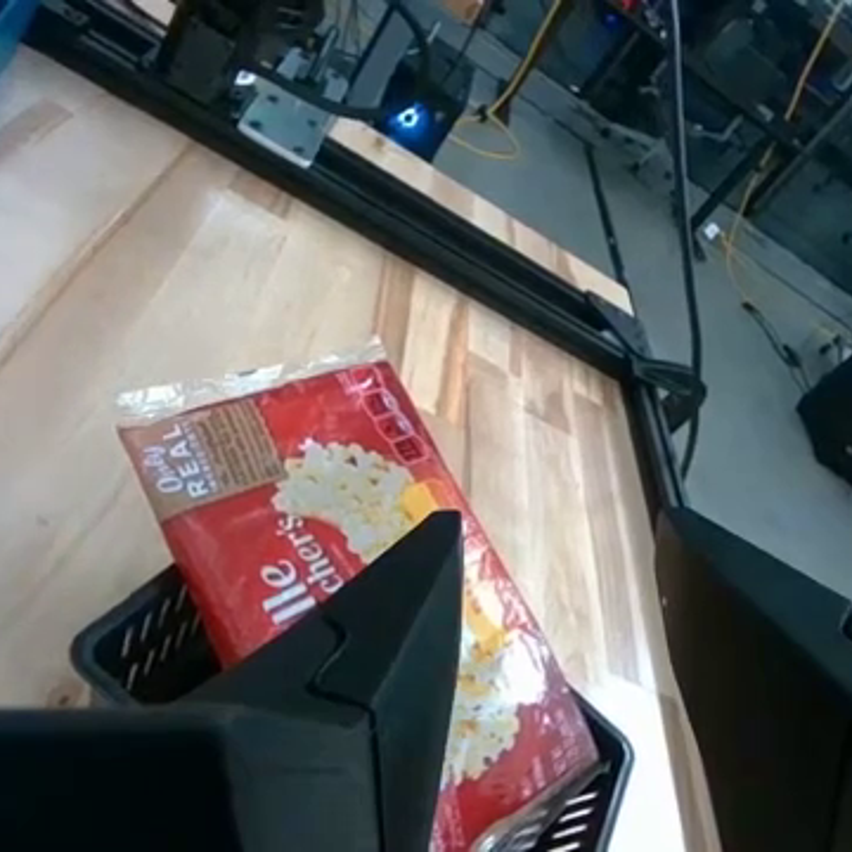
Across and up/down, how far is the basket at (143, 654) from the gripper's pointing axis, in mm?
left 112 millimetres; down 80 millimetres
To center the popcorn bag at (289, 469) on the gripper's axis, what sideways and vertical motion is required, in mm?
left 78 millimetres; down 41 millimetres
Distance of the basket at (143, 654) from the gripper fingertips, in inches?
roughly 6 inches
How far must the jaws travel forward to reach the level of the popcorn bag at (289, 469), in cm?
roughly 12 centimetres
